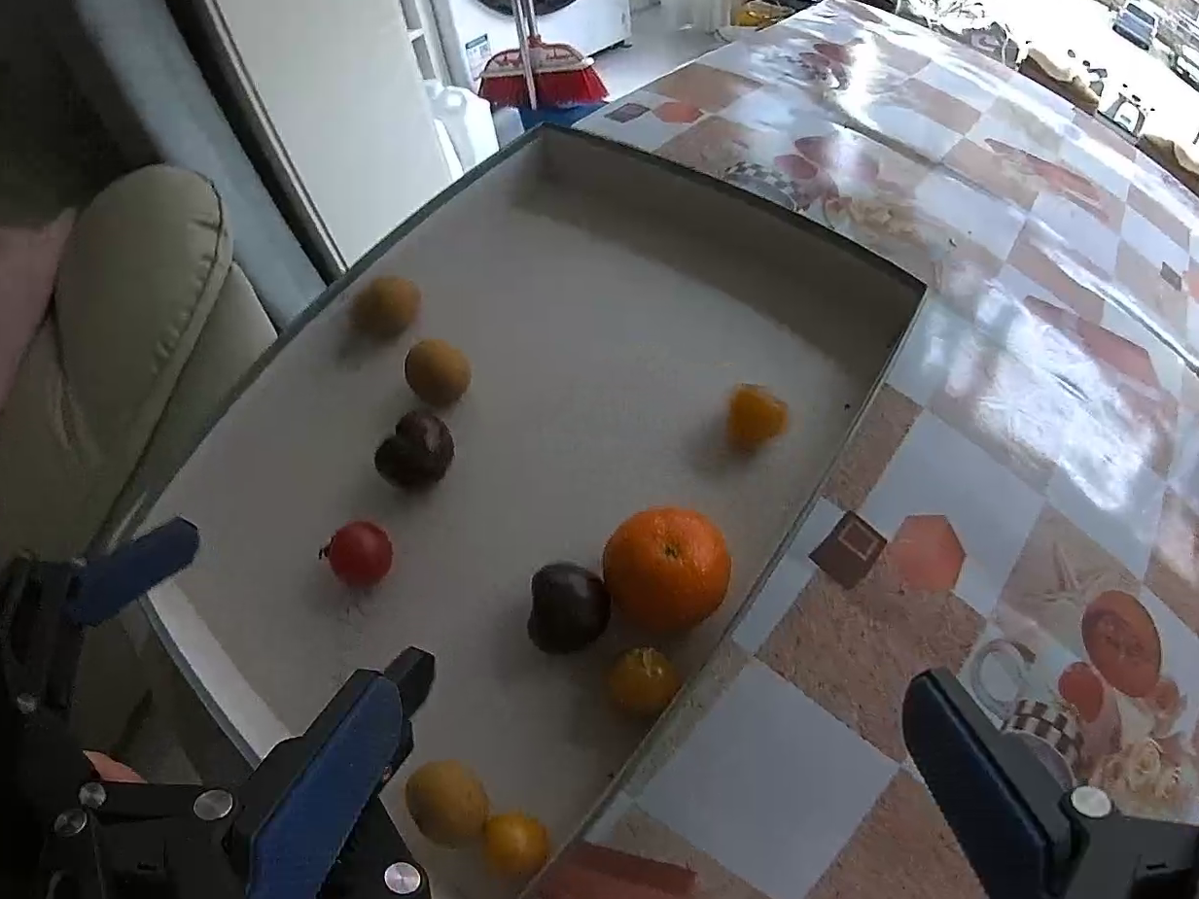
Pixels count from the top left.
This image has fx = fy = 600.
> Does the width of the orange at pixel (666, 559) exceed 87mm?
No.
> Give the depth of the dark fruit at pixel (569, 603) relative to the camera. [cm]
Approximately 18cm.
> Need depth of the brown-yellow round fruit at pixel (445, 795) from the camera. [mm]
Approximately 153mm.
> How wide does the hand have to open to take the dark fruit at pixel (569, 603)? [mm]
Approximately 24mm.
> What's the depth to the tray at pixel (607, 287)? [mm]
Approximately 252mm.
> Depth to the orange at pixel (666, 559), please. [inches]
Approximately 7in.
